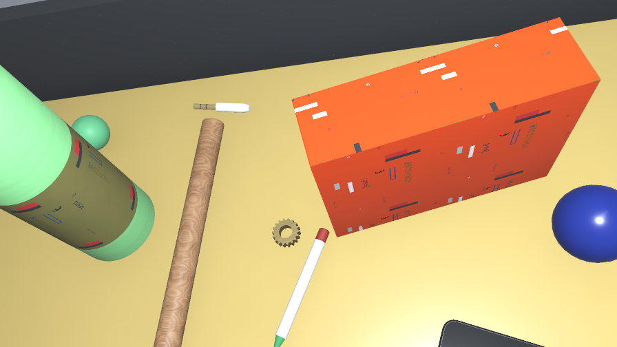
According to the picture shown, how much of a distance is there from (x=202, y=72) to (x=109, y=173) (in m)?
0.22

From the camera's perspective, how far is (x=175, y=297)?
0.48 metres

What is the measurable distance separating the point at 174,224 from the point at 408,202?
249 millimetres

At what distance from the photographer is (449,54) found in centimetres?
38.4

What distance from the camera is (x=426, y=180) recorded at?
0.43 m

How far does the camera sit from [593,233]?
1.322 ft

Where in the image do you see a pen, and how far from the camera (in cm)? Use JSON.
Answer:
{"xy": [301, 287], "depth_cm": 47.5}

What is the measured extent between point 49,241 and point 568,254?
53.3 cm

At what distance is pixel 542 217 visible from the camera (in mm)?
474

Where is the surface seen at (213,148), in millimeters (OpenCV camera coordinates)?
(-104, -28, 550)

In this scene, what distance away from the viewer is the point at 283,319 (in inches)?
18.30

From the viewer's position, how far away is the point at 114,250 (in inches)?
20.18

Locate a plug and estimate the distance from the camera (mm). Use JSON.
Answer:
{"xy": [224, 107], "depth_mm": 585}

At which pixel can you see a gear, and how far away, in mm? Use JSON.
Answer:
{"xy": [281, 228], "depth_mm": 510}

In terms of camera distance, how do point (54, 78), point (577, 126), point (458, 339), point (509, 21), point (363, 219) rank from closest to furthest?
point (458, 339) < point (363, 219) < point (577, 126) < point (509, 21) < point (54, 78)

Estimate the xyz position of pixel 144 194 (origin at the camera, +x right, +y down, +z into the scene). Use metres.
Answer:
(-0.178, 0.023, 0.545)

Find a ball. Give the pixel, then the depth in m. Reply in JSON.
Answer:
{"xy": [93, 130], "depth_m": 0.570}

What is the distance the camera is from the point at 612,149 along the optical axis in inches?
19.37

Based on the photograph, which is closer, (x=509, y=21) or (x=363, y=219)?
(x=363, y=219)

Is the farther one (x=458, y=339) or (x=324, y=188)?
(x=458, y=339)

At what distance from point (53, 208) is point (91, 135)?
17.1cm
